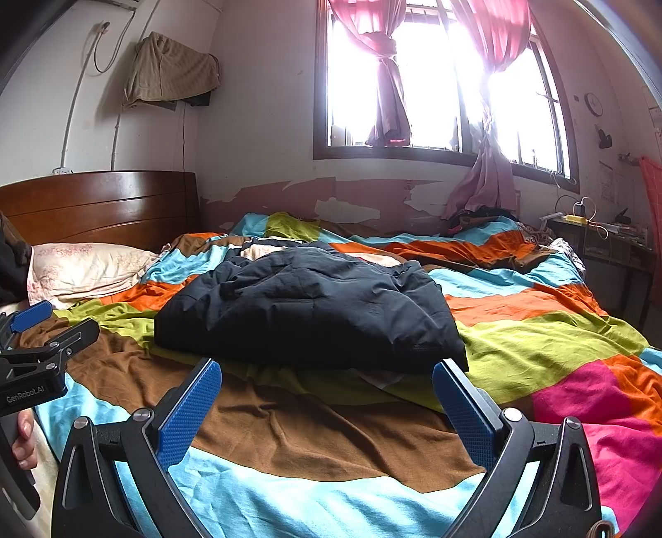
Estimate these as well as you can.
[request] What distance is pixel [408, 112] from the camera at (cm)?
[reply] 116.7 centimetres
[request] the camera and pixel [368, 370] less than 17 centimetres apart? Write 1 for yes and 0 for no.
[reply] 0
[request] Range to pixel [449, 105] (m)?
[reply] 1.084 metres
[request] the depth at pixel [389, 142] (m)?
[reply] 1.204 metres
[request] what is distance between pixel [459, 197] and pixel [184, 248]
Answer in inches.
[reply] 53.9 inches
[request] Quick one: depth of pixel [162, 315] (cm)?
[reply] 39.1 centimetres
